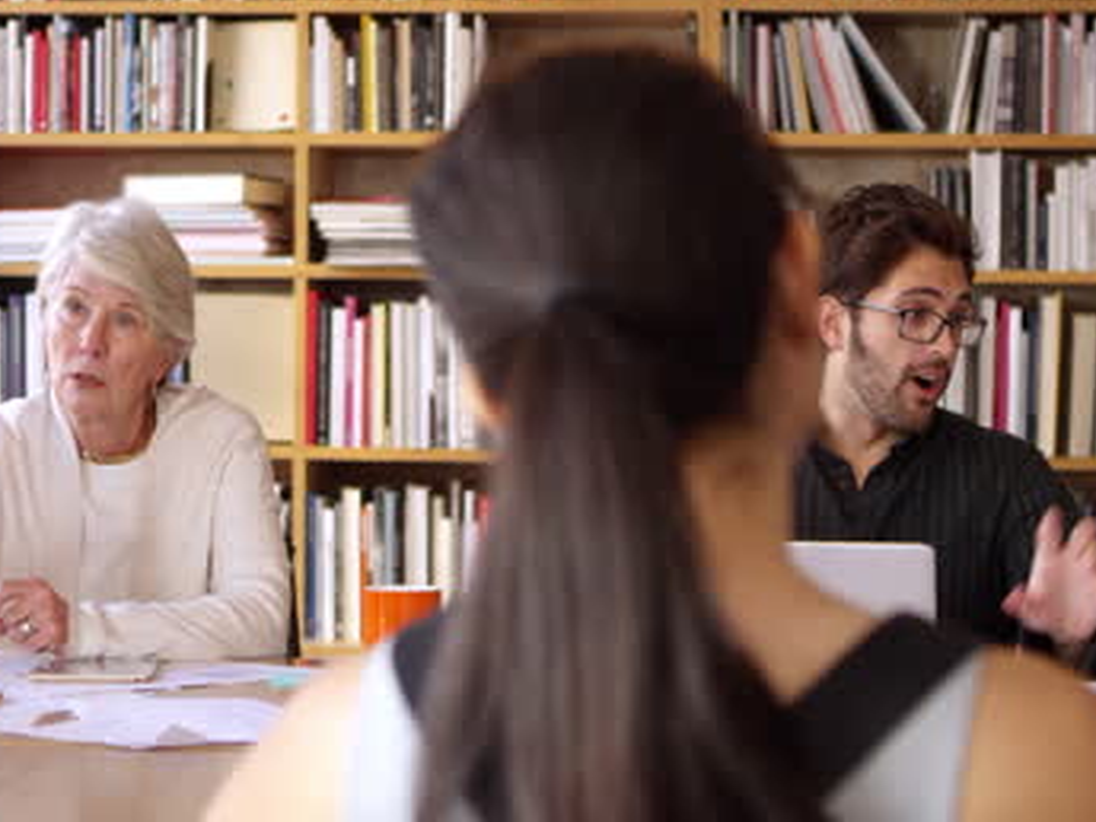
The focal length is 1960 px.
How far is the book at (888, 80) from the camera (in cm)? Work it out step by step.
Edge pixels: (838, 16), (920, 132)
Actual span ≈ 28.1 cm
Span in the image = √((920 - 838)² + (132 - 16)²) = 142 px
Depth = focal length · actual span / span in the image = 1960 · 28.1 / 142 = 387.9 cm
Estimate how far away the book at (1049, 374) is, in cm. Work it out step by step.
Edge pixels: (1052, 293), (1045, 455)
Actual span ≈ 32.0 cm
Span in the image = √((1052 - 1045)² + (455 - 293)²) = 162 px
Depth = focal length · actual span / span in the image = 1960 · 32.0 / 162 = 387.2 cm
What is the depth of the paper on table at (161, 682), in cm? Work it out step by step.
Edge pixels: (28, 678), (306, 678)
Actual span ≈ 30.9 cm
Span in the image = 306 - 28 = 278 px
Depth = focal length · actual span / span in the image = 1960 · 30.9 / 278 = 217.9 cm
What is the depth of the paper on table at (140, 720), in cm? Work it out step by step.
Edge pixels: (34, 720), (272, 720)
Actual span ≈ 22.8 cm
Span in the image = 272 - 34 = 238 px
Depth = focal length · actual span / span in the image = 1960 · 22.8 / 238 = 187.8 cm
